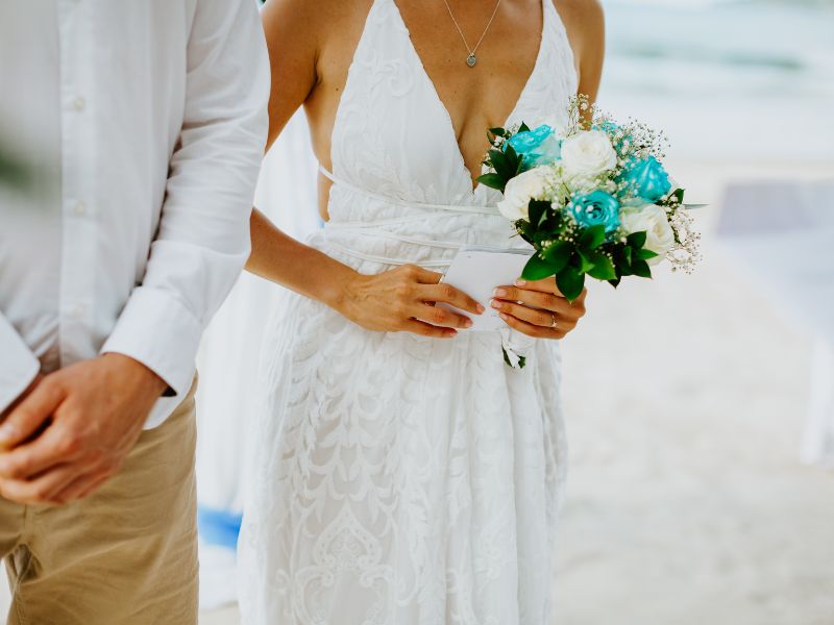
Let me know whether the folded vow card at pixel (x=485, y=278) is farther from the camera than 0.7 m. yep
Let me know whether the surface at (x=456, y=304) is farther from the camera than 3.2 m. nope
Let me know whether the shirt cuff at pixel (x=158, y=336) is farther from the camera than 0.8 m. yep
Let me know whether the bouquet at pixel (x=591, y=200) is farther from the camera than 2.8 m. nope
